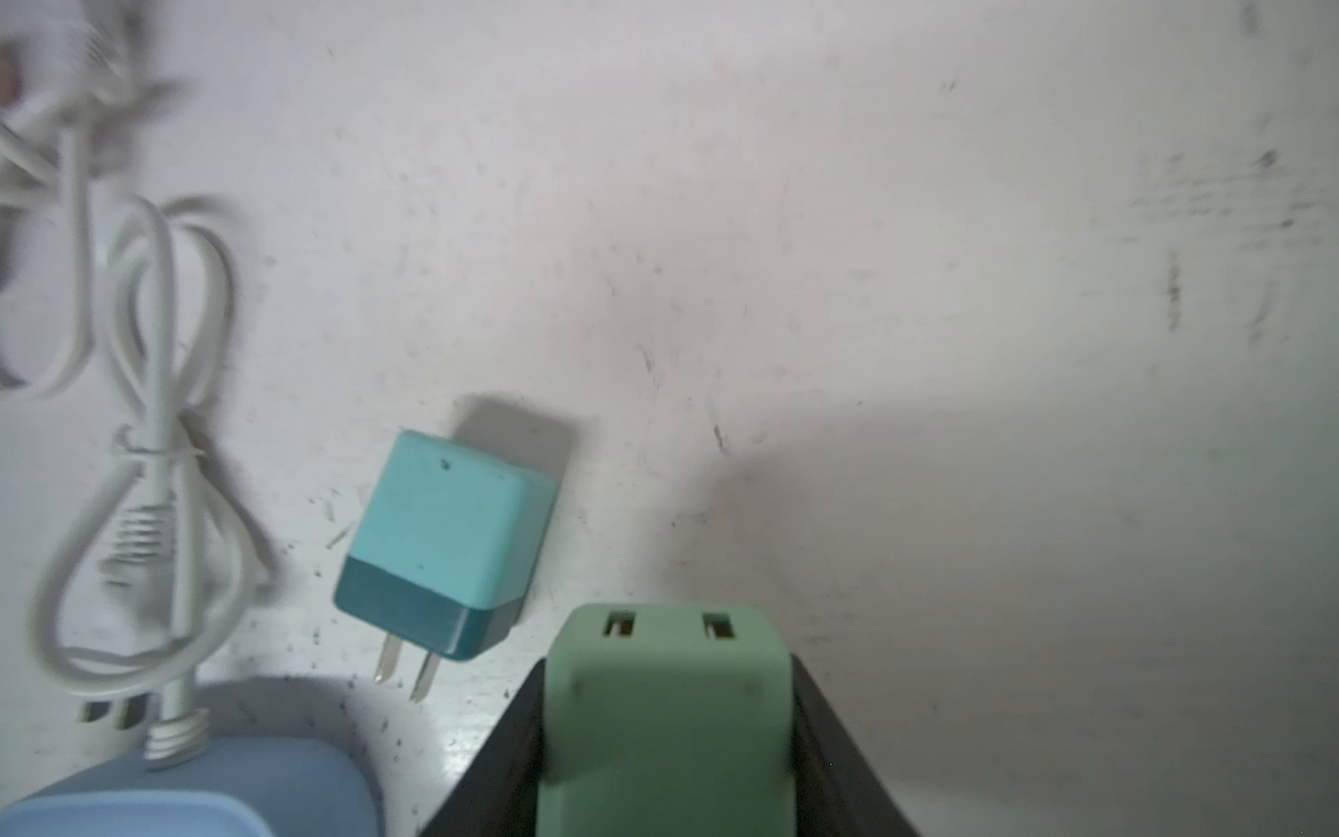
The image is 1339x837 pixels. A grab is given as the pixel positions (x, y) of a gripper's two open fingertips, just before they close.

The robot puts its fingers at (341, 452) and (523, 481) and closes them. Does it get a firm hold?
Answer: No

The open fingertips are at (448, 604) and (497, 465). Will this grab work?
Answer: No

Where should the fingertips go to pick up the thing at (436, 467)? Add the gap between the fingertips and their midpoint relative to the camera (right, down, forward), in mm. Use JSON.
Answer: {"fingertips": [[464, 409], [483, 675]], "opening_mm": 69, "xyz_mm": [-55, 33, 133]}

